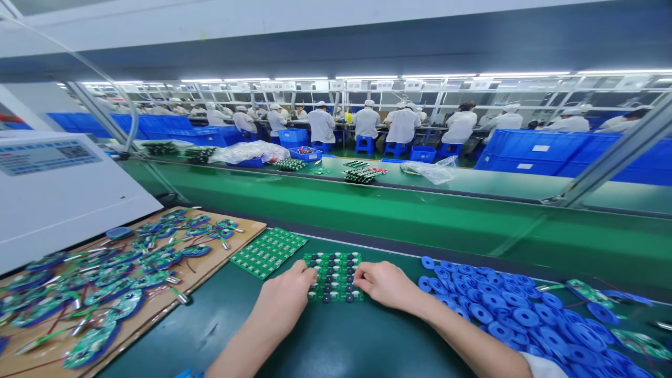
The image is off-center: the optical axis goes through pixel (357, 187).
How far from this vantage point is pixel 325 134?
3.350 meters

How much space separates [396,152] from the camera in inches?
134.17

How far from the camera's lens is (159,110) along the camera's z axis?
192.80 inches

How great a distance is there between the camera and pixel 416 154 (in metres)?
2.912

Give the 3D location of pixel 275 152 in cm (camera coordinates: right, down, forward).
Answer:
(-46.3, -26.2, 92.6)

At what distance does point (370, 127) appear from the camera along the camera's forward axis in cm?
310.4

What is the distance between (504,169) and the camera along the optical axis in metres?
1.737

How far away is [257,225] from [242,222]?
43 mm

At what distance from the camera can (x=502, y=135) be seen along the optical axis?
5.328ft

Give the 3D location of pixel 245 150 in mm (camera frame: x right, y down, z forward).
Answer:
(-539, -237, 791)

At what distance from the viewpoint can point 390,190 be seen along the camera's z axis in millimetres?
784

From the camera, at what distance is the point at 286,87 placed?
11.290 ft

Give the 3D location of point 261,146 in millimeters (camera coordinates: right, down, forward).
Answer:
(-479, -274, 816)
